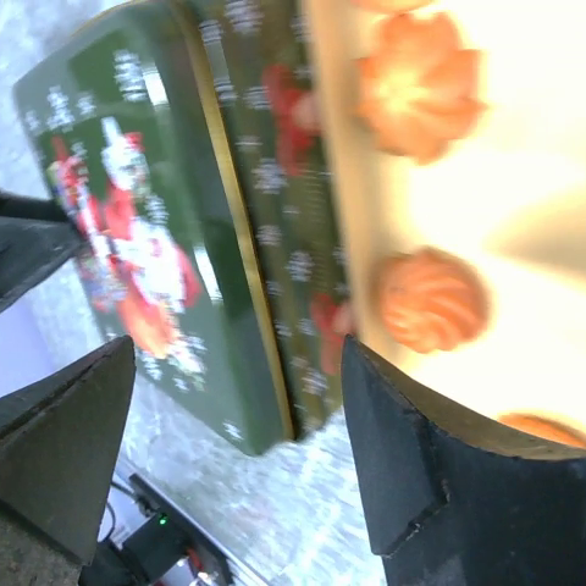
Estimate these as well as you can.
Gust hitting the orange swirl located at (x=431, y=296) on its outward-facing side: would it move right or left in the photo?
Left.
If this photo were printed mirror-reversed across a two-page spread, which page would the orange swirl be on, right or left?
Left.
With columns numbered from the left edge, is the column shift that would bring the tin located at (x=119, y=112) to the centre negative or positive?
Positive.
